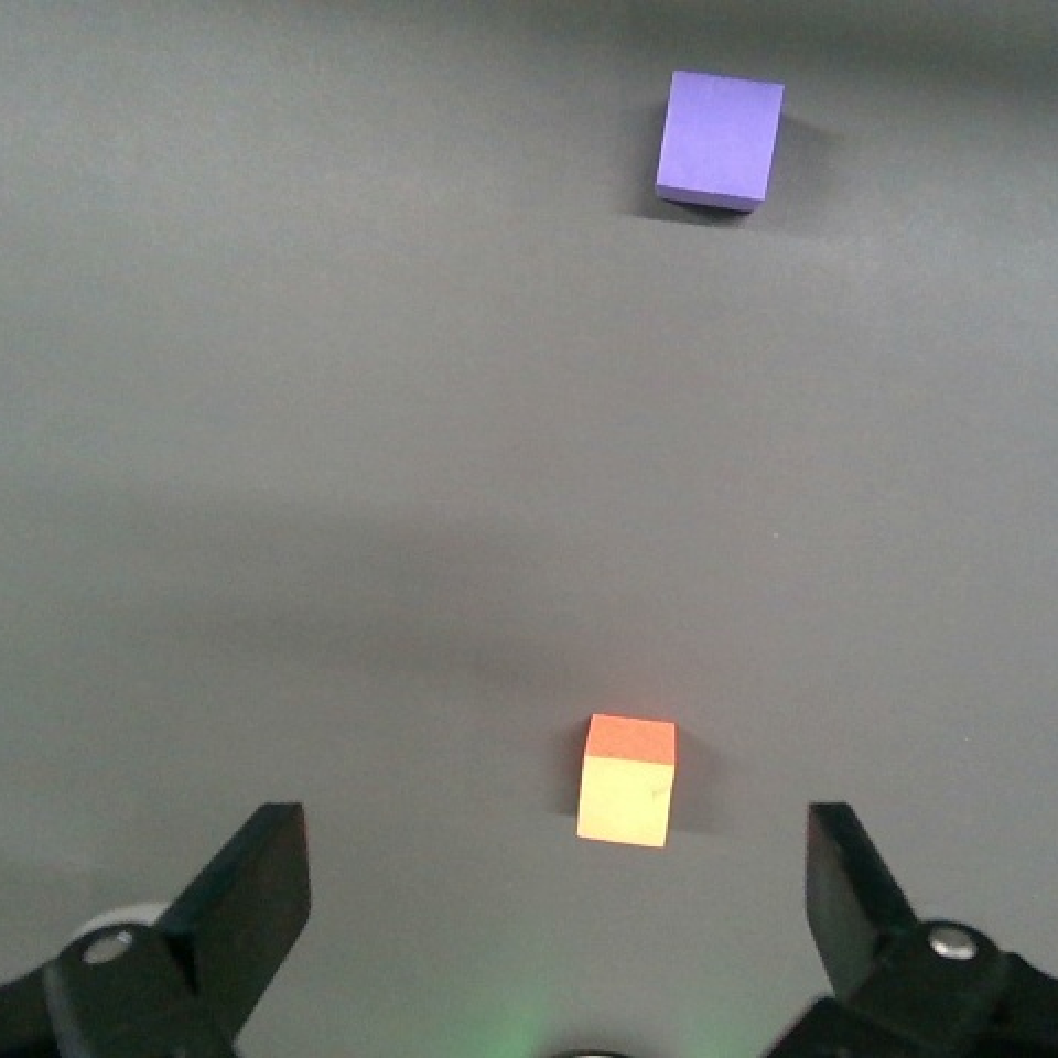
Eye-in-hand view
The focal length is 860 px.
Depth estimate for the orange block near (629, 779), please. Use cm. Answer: It's about 56.7 cm away.
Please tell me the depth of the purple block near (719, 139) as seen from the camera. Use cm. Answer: Close to 47.1 cm.
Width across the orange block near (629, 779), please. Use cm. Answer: 6.1 cm
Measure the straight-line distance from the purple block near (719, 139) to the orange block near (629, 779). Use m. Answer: About 0.396 m apart.
